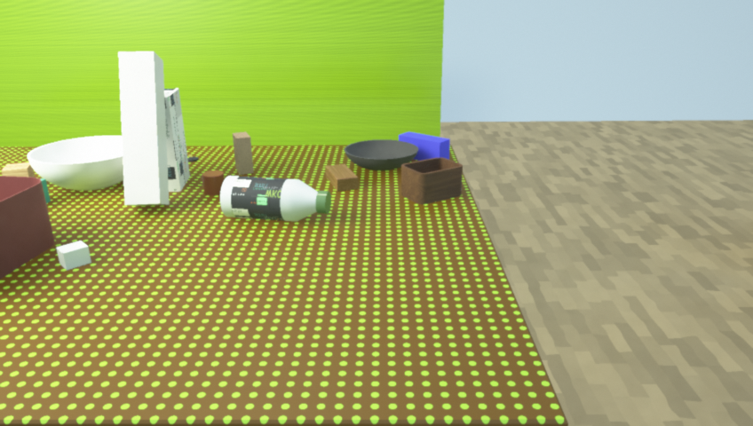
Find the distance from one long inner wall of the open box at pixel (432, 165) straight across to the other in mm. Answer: 51 mm
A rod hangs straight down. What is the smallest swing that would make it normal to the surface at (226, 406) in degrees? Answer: 0 degrees
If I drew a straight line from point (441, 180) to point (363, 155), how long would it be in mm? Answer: 242 mm
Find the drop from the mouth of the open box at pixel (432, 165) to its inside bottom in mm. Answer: 42 mm
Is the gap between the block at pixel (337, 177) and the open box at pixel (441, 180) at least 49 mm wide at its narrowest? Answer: yes
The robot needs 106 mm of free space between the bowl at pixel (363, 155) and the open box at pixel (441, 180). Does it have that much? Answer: no
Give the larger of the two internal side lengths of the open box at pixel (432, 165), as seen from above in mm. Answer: 72 mm
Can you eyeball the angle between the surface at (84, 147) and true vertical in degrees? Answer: 20 degrees
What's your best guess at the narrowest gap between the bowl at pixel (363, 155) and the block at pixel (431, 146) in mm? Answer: 5 mm
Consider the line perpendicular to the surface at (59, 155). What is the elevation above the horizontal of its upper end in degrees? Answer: 25 degrees
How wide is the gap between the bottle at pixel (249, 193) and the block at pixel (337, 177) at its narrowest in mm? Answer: 97 mm
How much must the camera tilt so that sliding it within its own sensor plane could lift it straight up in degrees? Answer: 21 degrees
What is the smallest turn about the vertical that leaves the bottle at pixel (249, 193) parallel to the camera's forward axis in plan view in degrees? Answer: 79 degrees
